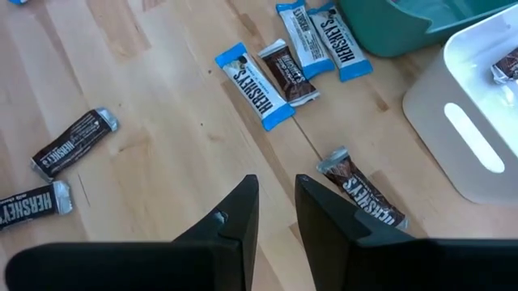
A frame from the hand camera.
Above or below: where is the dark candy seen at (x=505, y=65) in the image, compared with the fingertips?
above
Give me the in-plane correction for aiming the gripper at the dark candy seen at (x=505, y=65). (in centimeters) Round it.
right: 22, up: 4
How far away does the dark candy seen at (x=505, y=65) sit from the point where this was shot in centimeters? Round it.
24
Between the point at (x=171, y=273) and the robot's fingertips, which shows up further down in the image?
the point at (x=171, y=273)
